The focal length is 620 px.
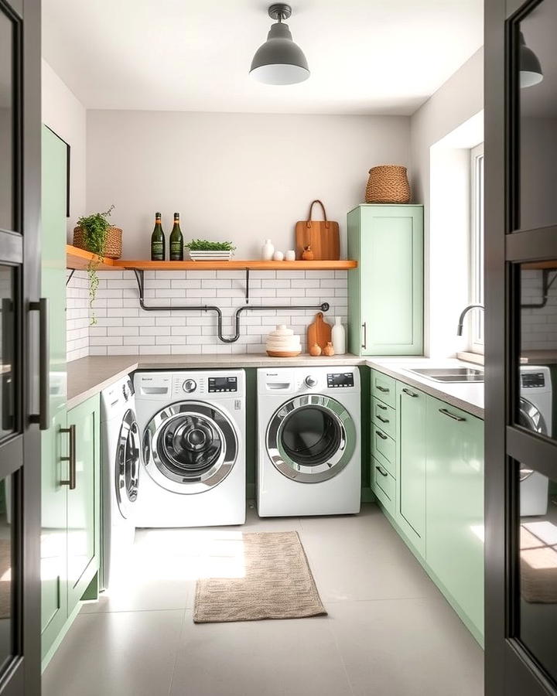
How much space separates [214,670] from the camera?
7.34 feet

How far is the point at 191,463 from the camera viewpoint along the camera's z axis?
3.75 meters

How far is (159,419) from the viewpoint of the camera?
12.1 feet

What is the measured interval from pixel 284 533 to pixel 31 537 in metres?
2.45

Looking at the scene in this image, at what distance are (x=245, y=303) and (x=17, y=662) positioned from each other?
3.33 meters

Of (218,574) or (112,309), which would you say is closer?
(218,574)

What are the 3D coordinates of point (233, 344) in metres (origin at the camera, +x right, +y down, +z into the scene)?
(-0.33, -0.03, 4.45)

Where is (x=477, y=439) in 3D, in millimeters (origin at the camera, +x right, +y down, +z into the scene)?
(723, 333, 2246)

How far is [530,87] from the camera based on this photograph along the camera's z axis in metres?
1.20

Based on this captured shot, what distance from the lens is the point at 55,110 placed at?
12.0ft

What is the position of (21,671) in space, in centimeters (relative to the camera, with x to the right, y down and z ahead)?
(-55, 69, 132)

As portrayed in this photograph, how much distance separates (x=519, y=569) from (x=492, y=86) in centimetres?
103

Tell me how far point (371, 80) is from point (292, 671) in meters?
3.21

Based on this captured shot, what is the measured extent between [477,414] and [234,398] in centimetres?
183

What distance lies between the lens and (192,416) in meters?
3.72

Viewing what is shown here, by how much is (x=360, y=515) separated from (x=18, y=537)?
115 inches

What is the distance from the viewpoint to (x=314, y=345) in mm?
4305

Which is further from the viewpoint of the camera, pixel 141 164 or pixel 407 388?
pixel 141 164

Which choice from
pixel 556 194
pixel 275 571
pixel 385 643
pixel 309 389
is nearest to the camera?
pixel 556 194

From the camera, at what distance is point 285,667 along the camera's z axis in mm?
2258

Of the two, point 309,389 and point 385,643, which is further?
point 309,389

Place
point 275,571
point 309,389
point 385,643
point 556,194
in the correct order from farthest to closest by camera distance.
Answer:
point 309,389 > point 275,571 > point 385,643 > point 556,194

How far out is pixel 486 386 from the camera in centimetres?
141
